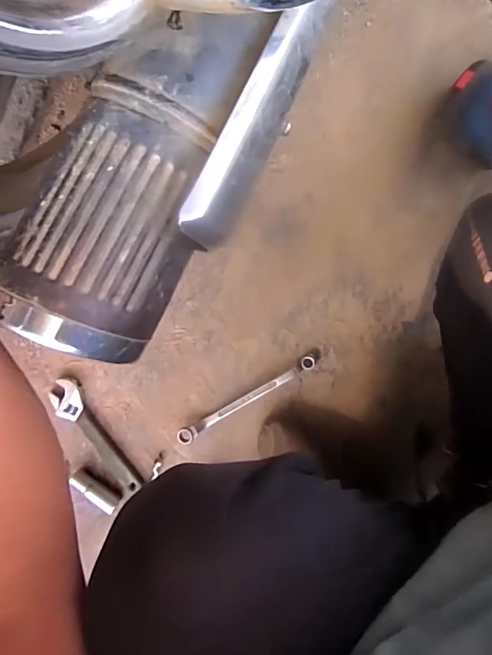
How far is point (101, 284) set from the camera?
9.13 inches

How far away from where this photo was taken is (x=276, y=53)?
22.4 centimetres

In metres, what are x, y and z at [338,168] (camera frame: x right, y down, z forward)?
(0.130, -0.223, 0.588)

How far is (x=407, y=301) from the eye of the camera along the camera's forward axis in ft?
2.01

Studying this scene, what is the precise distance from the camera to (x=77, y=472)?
2.411 ft

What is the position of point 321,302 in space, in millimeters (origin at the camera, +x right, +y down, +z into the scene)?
(113, -40, 634)

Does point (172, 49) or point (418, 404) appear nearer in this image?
point (172, 49)

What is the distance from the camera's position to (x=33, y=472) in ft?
0.86

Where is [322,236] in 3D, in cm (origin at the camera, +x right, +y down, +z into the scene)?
(11.3, -13.2, 61.8)

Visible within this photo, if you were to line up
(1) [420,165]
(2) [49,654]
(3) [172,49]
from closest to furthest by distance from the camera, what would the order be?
(3) [172,49] < (2) [49,654] < (1) [420,165]

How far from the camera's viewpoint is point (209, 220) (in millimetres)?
232

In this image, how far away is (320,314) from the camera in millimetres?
635

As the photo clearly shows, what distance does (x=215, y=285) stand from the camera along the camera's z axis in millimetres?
658

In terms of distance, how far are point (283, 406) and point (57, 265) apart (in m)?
0.47

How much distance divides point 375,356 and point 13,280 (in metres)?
0.50

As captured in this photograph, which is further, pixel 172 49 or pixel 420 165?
pixel 420 165

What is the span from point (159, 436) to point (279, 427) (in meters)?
0.19

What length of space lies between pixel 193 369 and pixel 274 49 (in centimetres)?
50.1

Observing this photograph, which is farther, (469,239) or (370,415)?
(370,415)

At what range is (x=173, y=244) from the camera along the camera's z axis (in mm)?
249

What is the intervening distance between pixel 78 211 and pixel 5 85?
23.0 centimetres

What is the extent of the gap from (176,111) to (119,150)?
35 mm

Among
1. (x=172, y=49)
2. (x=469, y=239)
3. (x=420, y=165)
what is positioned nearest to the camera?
(x=172, y=49)
